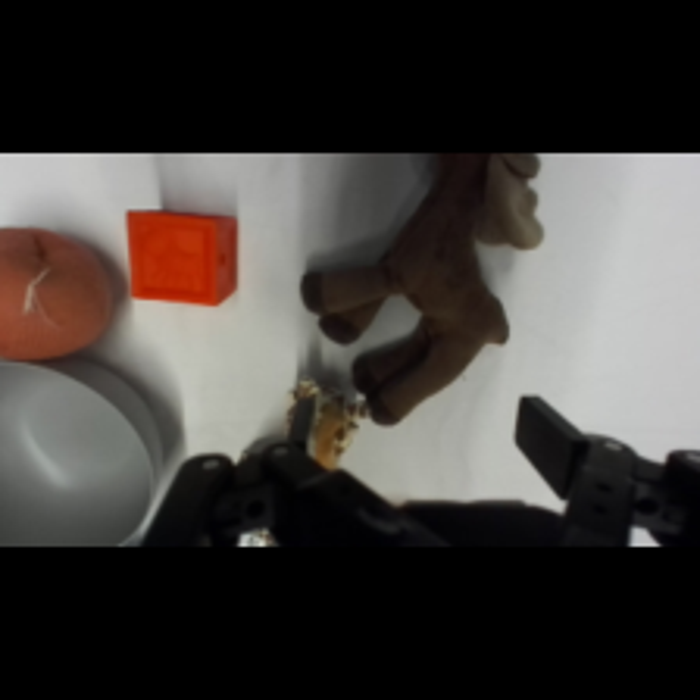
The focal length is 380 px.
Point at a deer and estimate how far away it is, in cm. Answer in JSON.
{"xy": [429, 289], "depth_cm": 24.6}
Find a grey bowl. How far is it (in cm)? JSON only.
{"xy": [70, 445], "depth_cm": 32.9}
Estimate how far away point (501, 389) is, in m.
0.328
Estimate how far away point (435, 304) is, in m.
0.251
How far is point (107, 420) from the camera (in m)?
0.323
